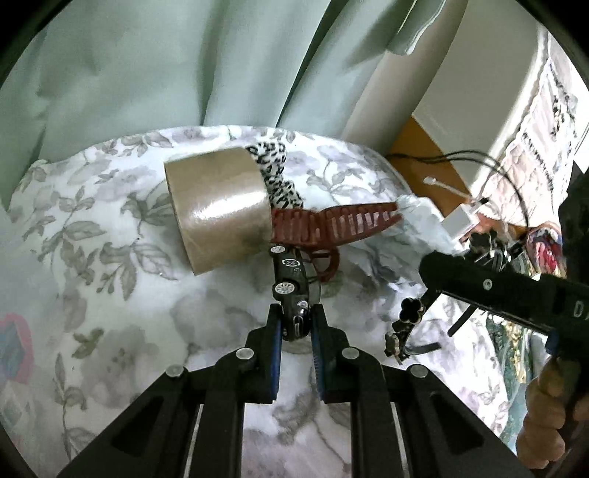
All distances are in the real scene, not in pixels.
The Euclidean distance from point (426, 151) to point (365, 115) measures 123mm.
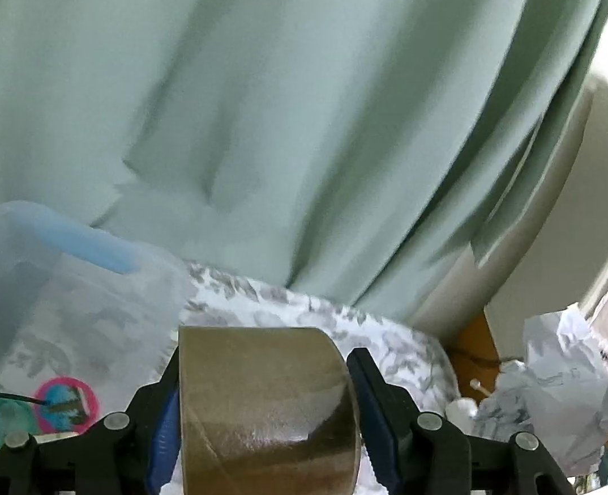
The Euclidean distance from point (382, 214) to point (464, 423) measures 311mm.
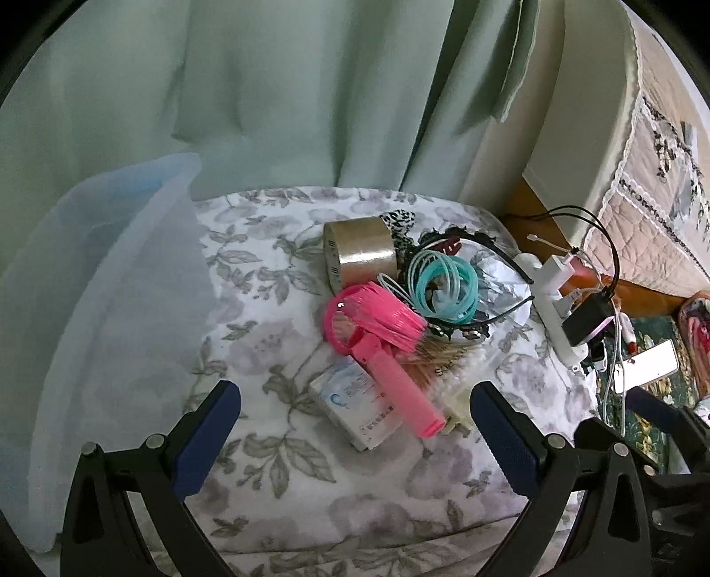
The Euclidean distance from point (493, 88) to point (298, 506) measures 548mm.
